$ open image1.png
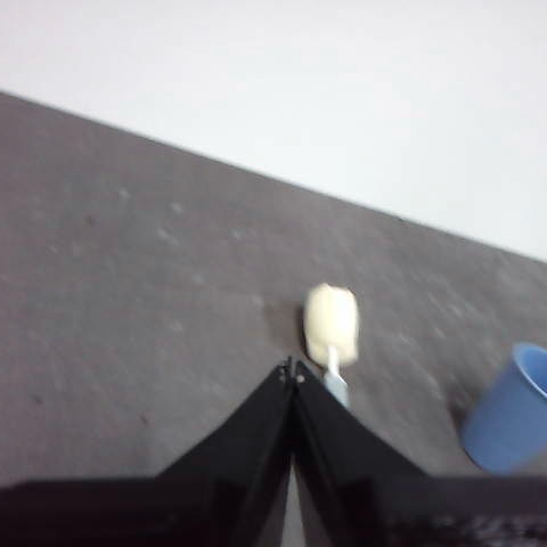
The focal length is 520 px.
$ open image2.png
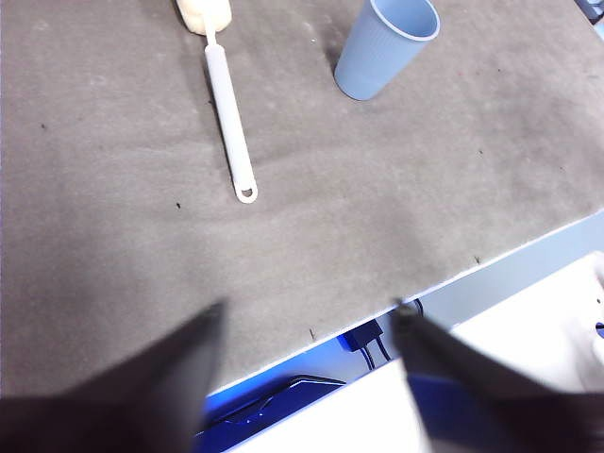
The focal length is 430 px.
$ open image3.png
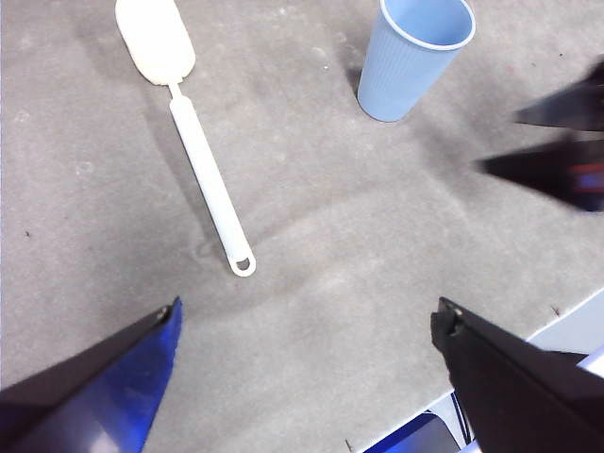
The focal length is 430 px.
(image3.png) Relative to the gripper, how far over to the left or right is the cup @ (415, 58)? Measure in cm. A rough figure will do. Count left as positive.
-8
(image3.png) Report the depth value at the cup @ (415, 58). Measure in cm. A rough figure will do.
34
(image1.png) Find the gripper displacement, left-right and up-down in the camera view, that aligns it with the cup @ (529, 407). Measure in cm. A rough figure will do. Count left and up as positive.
[-20, -19]
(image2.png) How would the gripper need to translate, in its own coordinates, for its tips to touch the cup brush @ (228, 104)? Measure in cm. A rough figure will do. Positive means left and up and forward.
[8, 4, 32]
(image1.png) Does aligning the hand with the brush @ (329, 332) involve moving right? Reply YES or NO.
YES
